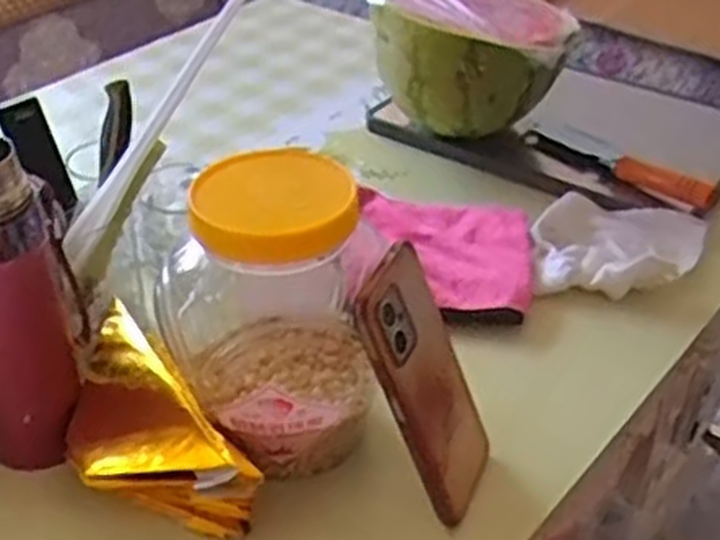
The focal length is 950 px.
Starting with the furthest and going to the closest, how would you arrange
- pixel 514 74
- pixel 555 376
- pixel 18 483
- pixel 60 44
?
pixel 60 44, pixel 514 74, pixel 555 376, pixel 18 483

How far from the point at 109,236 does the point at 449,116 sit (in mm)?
357

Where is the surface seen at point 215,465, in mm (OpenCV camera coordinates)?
(-84, 114, 547)

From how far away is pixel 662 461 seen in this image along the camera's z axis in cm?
96.3

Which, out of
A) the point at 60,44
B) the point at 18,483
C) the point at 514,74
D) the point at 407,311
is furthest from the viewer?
the point at 60,44

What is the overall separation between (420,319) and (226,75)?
64.2 centimetres

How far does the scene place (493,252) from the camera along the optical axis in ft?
2.51

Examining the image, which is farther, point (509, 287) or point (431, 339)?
point (509, 287)

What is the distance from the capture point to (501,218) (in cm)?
80.1

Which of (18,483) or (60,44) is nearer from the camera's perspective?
(18,483)

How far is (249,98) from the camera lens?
3.472 feet

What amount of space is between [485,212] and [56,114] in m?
0.49

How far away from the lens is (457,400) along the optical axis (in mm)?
574

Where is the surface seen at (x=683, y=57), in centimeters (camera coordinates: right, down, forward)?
(42.3, -27.8, 125.8)

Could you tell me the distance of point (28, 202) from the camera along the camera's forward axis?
0.53 metres

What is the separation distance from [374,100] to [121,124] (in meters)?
0.41

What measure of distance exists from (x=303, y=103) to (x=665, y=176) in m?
0.41

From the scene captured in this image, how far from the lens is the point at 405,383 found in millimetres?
533

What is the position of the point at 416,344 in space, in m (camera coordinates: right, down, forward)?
(0.032, 0.042, 0.536)

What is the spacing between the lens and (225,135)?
0.98 m

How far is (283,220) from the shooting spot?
0.50 m

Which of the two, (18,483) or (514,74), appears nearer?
(18,483)

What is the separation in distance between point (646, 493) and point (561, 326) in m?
0.36
